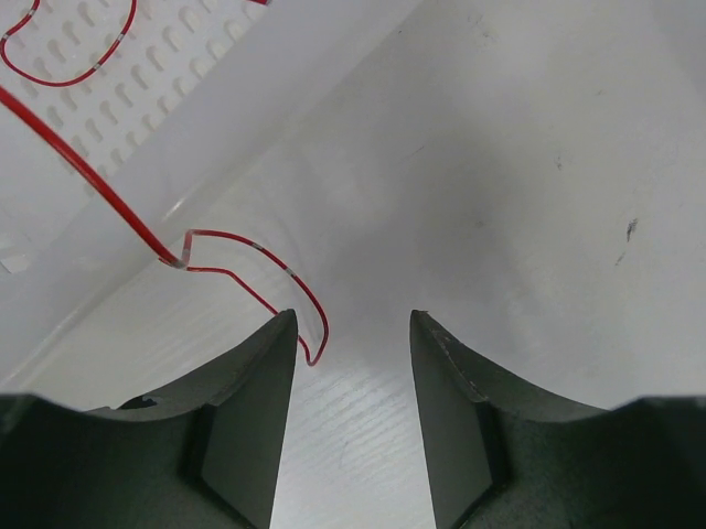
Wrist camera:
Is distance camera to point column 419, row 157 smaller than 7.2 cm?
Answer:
No.
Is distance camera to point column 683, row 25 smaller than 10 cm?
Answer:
No.
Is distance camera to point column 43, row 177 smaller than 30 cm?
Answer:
Yes.
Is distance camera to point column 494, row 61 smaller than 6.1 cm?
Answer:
No.
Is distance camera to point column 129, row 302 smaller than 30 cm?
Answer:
Yes.
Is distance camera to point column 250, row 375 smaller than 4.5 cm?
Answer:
No.
